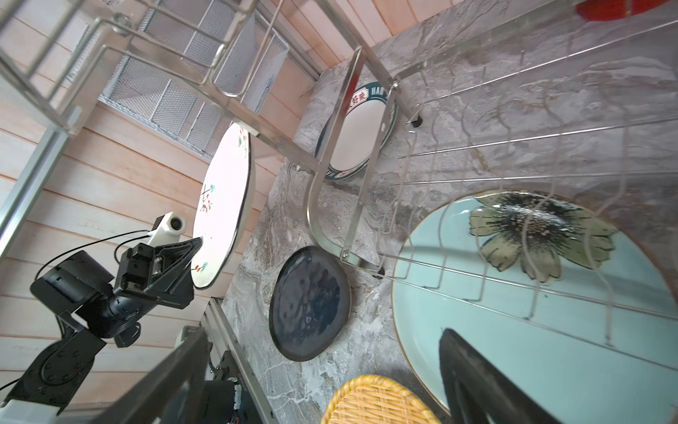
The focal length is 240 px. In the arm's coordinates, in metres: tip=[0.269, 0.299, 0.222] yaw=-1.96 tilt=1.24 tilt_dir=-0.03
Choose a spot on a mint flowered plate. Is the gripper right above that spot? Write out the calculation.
Mint flowered plate: pixel (589, 380)
Spot straight below the gripper: (484, 366)
Error right in the image ~ 0.065 m
Error up in the image ~ -0.011 m
Image right, in the arm's axes = (cos(yaw), sin(yaw)) = (cos(-1.96), sin(-1.96)) = (-0.379, -0.925)
Image up, in the arm's axes = (-sin(yaw), cos(yaw)) = (0.925, -0.379)
Move = error right * image right + error up * image up = 0.065 * (-0.379, -0.925) + (-0.011) * (0.925, -0.379) = (-0.035, -0.056) m
Goal = tip + move = (0.269, 0.299) + (-0.035, -0.056) = (0.234, 0.243) m
Length of the move = sqrt((-0.035)**2 + (-0.056)**2) = 0.066 m
Lined up (within 0.02 m)? 0.066 >= 0.02, so no
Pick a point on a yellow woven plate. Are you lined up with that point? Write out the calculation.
Yellow woven plate: pixel (370, 399)
Spot straight below the gripper: (484, 366)
Error right in the image ~ -0.116 m
Error up in the image ~ -0.025 m
Image right, in the arm's axes = (cos(yaw), sin(yaw)) = (cos(-1.96), sin(-1.96)) = (-0.379, -0.925)
Image up, in the arm's axes = (-sin(yaw), cos(yaw)) = (0.925, -0.379)
Move = error right * image right + error up * image up = -0.116 * (-0.379, -0.925) + (-0.025) * (0.925, -0.379) = (0.021, 0.117) m
Goal = tip + move = (0.269, 0.299) + (0.021, 0.117) = (0.290, 0.416) m
Length of the move = sqrt(0.021**2 + 0.117**2) = 0.119 m
Lined up (within 0.02 m)? 0.119 >= 0.02, so no
